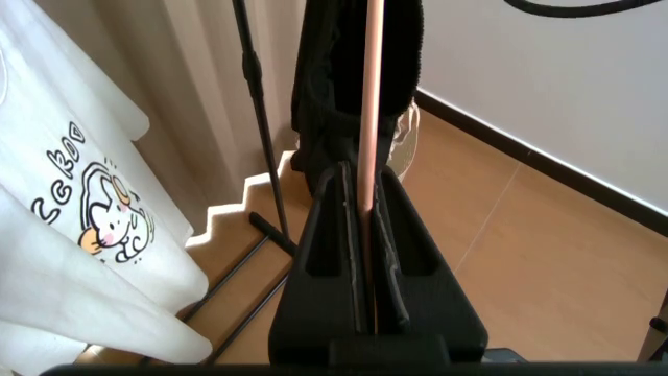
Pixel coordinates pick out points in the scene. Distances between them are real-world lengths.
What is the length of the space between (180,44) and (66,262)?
52.4 cm

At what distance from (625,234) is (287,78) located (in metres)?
1.385

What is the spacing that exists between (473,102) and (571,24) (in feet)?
1.503

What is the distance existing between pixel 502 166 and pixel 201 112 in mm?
1245

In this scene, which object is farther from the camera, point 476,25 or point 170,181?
point 476,25

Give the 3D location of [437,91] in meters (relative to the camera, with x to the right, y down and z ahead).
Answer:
(0.478, -0.442, 1.576)

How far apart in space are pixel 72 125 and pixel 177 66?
0.346 meters

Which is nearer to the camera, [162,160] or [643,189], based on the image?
[162,160]

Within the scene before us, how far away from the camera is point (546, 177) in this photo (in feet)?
4.795

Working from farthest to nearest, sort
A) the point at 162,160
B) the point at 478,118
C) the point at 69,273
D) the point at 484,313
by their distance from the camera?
the point at 478,118 > the point at 484,313 > the point at 162,160 > the point at 69,273

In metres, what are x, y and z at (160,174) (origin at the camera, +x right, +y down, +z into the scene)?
(-0.460, -0.033, 0.903)

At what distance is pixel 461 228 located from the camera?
1323 mm

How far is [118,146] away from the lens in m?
0.601

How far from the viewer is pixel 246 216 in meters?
1.334

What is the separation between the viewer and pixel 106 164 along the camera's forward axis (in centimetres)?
55.2

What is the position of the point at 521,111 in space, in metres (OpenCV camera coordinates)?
(0.746, -0.303, 1.360)

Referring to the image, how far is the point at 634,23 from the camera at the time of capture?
0.980 m

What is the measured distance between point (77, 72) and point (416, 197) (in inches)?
46.20

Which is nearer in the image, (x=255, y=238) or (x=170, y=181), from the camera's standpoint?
(x=170, y=181)

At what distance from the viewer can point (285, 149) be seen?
145.4cm

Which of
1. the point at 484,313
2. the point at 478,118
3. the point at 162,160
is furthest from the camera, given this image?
the point at 478,118

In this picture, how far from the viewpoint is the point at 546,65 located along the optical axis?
1198 millimetres

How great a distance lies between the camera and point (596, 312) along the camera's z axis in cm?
113.0
